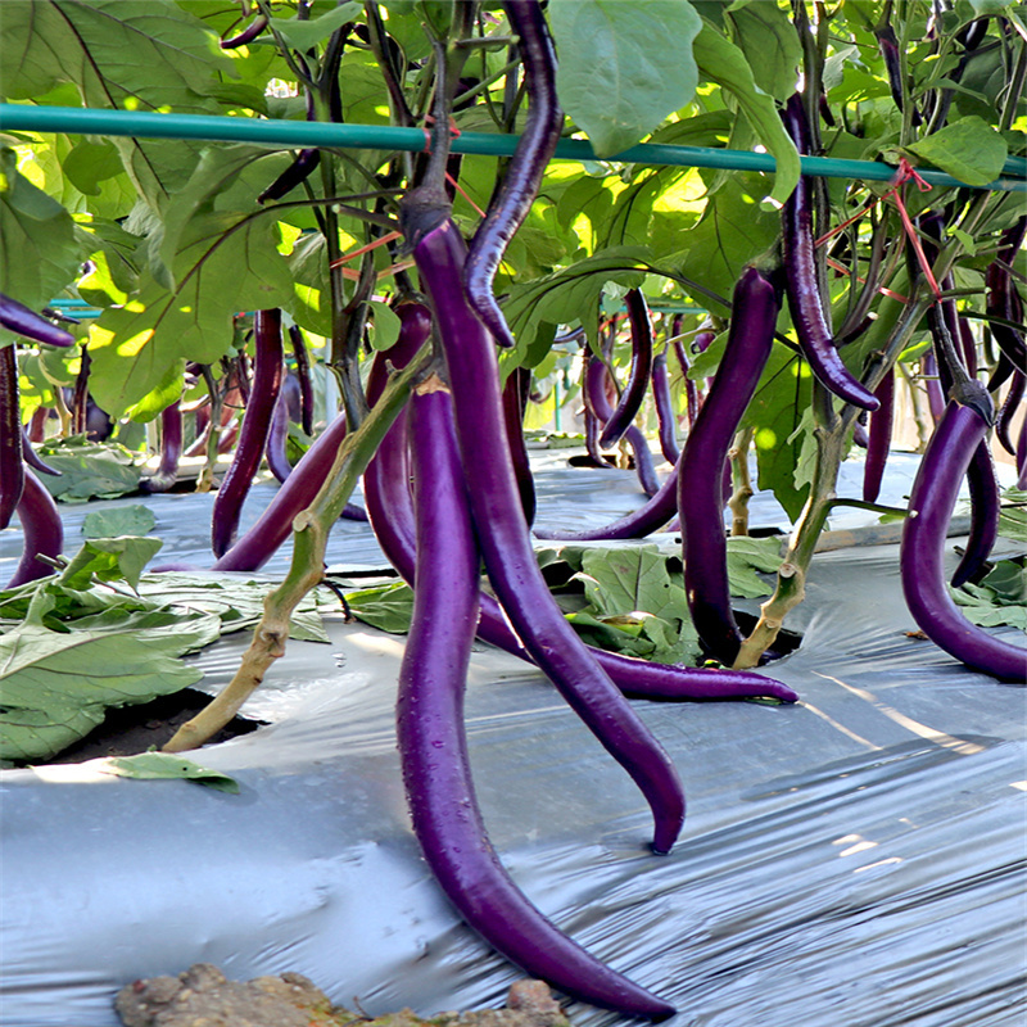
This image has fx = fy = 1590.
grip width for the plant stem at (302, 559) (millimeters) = 16
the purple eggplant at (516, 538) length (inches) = 12
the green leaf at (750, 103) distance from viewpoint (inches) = 30
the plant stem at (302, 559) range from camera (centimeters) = 79
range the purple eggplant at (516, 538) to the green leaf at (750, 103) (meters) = 0.24
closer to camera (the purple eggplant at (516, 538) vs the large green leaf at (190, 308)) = purple eggplant
